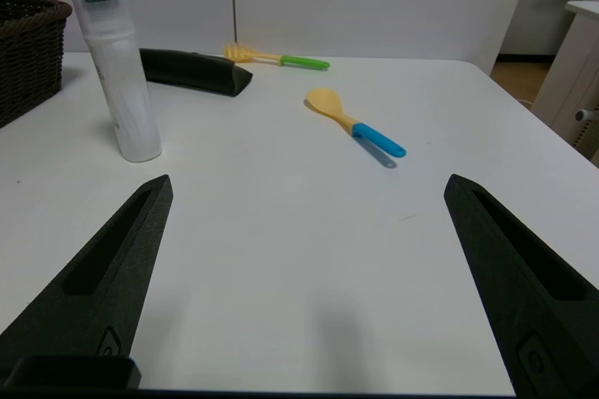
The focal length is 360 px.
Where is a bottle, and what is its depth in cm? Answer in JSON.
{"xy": [111, 67], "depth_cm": 31.3}
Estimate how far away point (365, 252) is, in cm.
27.7
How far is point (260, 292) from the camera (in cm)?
24.8
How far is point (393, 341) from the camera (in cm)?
22.0
